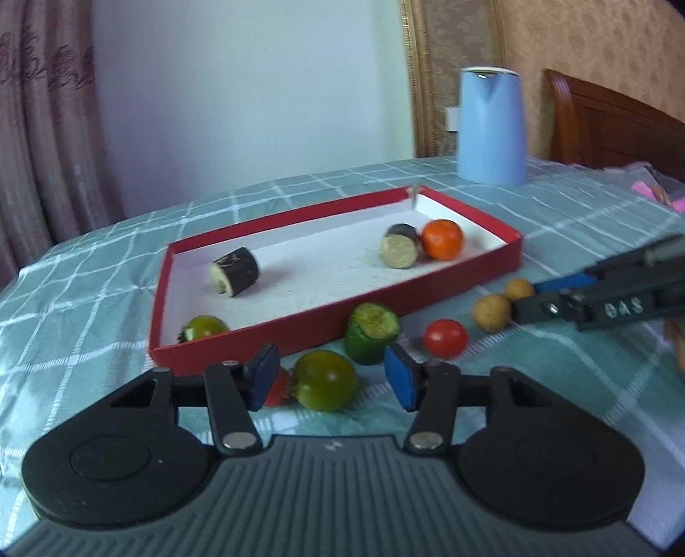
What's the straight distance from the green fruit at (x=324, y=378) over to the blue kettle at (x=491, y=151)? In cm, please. 54.6 cm.
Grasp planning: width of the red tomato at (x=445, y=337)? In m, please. 0.026 m.
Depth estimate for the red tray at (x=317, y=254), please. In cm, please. 33.0 cm.
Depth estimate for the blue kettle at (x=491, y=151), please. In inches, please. 20.3 in.
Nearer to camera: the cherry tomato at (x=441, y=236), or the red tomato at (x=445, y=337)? The red tomato.
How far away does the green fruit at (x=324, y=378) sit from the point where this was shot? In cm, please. 15.2 cm.
